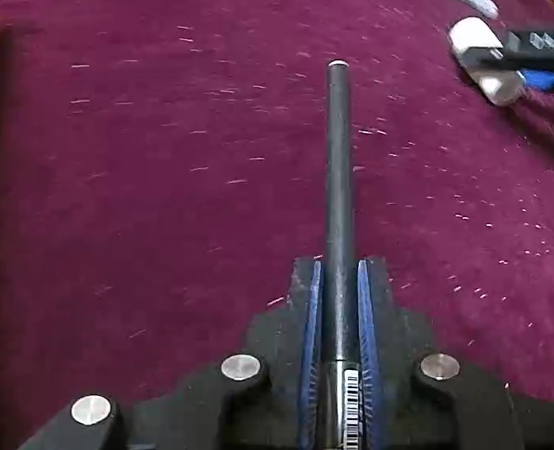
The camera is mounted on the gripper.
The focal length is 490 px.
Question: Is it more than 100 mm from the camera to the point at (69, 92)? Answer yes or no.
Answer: Yes

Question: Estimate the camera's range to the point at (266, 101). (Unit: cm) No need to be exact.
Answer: 26 cm

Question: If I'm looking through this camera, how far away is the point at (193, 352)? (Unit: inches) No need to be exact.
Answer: 7 in

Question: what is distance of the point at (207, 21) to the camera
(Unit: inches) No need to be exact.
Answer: 11 in

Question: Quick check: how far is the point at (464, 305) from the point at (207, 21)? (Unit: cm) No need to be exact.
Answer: 22 cm

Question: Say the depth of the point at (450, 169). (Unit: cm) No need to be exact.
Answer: 27 cm

